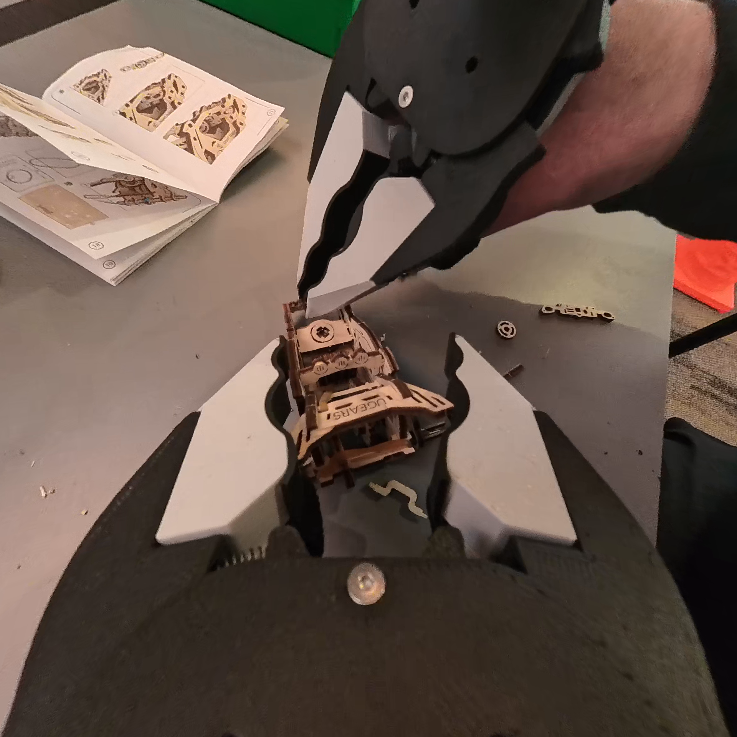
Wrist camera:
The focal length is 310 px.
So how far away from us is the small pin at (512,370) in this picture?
approx. 19.3 centimeters
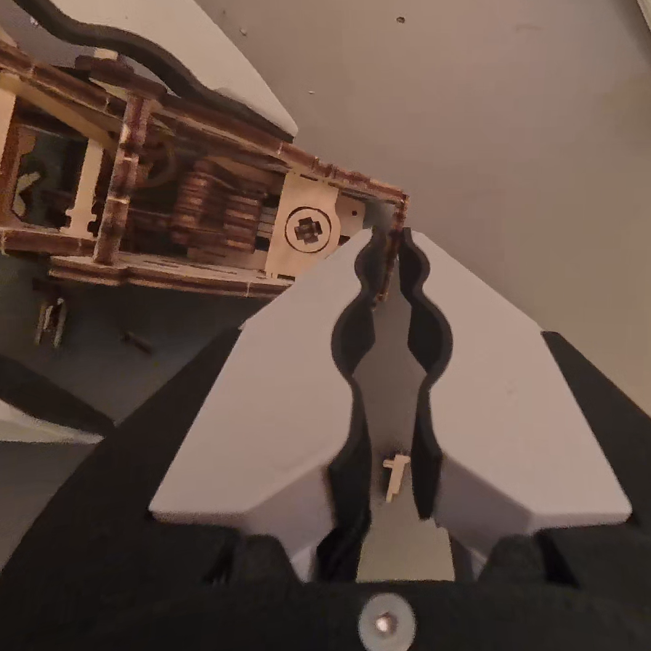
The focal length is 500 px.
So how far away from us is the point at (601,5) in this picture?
approx. 13.5 centimeters
